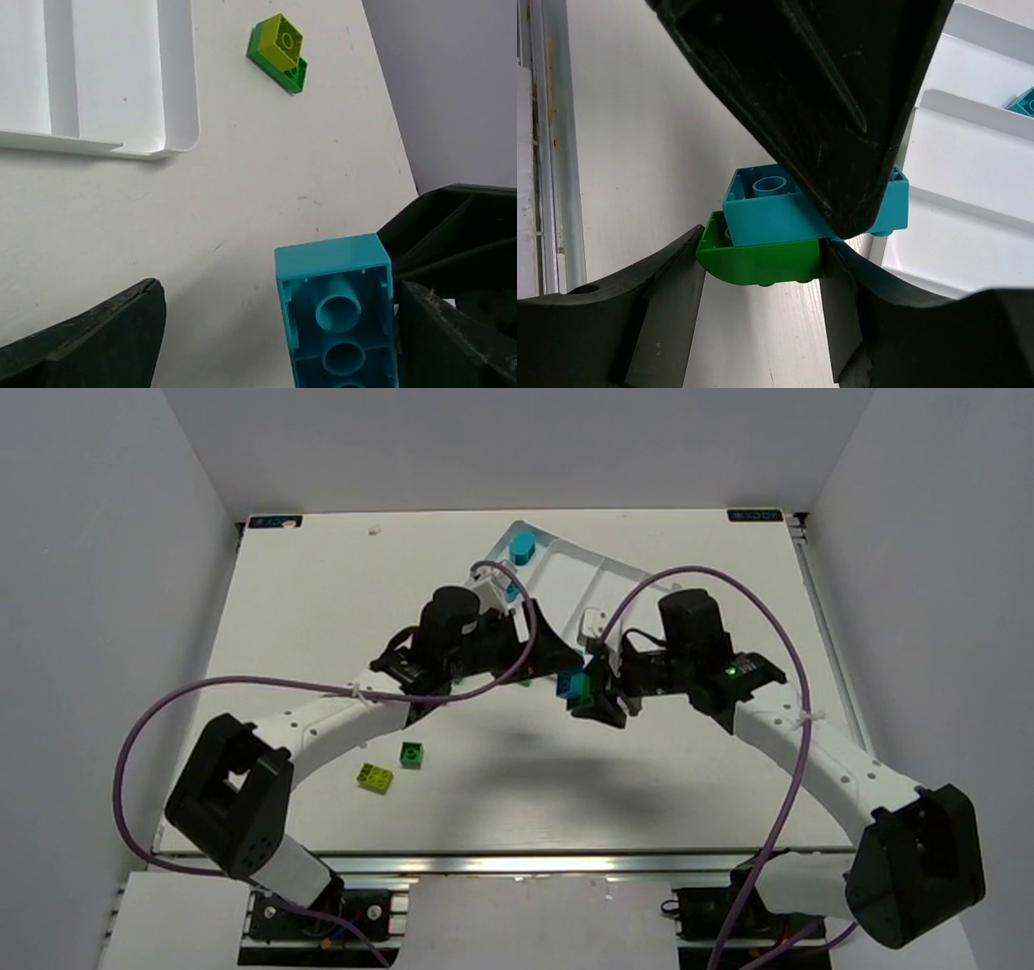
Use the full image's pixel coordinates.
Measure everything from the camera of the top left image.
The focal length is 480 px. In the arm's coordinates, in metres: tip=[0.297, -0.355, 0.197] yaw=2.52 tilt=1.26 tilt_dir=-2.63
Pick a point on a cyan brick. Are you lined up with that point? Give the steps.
Cyan brick: pixel (337, 357)
Going straight down, the gripper lands at: (279, 291)
Offset right in the picture: about 0.012 m
Offset up in the picture: about -0.020 m
Picture right, in the arm's axes = (cos(yaw), sin(yaw)) = (cos(2.52), sin(2.52)) = (-0.813, 0.582)
Picture up, in the arm's axes = (-sin(yaw), cos(yaw)) = (-0.582, -0.813)
Move = offset right * picture right + offset up * picture up = 0.012 * (-0.813, 0.582) + (-0.020) * (-0.582, -0.813) = (0.002, 0.023) m
New position = tip + move = (0.297, -0.355) + (0.002, 0.023) = (0.299, -0.332) m
Distance to move = sqrt(0.002^2 + 0.023^2) = 0.023 m
Lined up (within 0.02 m)? 0.023 >= 0.02, so no
